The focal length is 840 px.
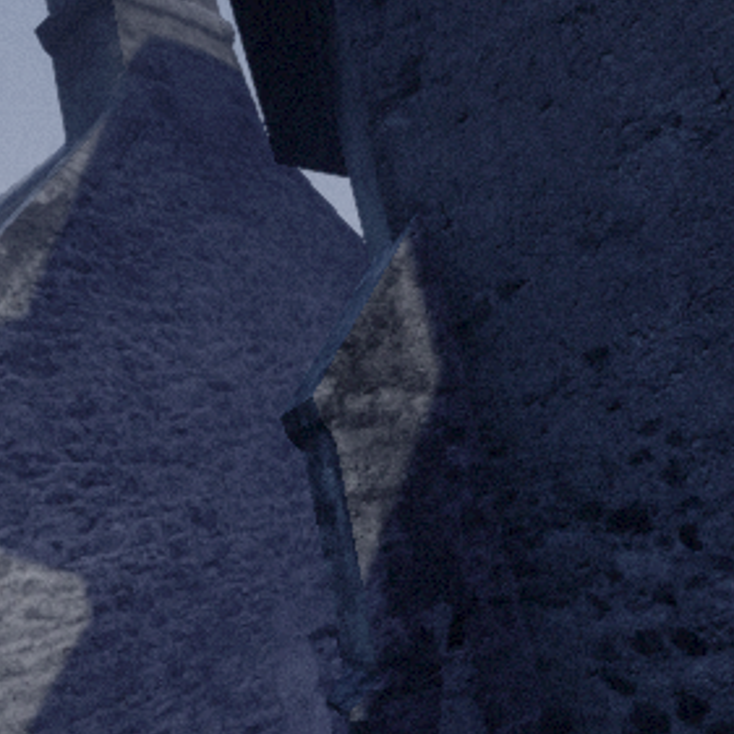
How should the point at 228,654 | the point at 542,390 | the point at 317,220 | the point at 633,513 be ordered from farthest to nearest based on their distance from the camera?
the point at 317,220
the point at 228,654
the point at 542,390
the point at 633,513

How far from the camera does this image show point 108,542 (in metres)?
8.14

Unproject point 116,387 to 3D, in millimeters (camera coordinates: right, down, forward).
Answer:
(-2452, 296, 8849)

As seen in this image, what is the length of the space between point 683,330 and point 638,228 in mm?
631

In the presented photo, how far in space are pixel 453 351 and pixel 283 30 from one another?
3.48m

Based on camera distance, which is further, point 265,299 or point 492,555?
point 265,299

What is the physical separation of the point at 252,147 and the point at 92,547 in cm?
584

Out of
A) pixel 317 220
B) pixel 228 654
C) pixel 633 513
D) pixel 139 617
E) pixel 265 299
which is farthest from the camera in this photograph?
pixel 317 220

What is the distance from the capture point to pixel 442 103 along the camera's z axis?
567cm

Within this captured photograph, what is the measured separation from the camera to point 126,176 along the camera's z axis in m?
9.92

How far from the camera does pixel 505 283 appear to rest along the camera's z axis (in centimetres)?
539

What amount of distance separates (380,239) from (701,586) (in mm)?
3827

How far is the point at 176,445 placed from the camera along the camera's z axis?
919cm

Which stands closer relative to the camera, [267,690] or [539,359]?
[539,359]

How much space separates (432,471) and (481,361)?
2.60 ft

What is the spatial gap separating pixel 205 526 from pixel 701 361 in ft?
19.8

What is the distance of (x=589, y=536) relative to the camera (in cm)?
502

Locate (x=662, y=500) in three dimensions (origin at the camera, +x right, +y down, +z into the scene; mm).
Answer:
(1748, 784, 4723)

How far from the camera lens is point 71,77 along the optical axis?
11288 millimetres

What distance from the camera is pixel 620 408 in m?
4.90

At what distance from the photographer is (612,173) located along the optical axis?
195 inches

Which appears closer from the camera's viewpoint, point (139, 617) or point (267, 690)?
point (139, 617)

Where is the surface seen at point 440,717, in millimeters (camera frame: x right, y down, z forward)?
(452, 2193, 4911)
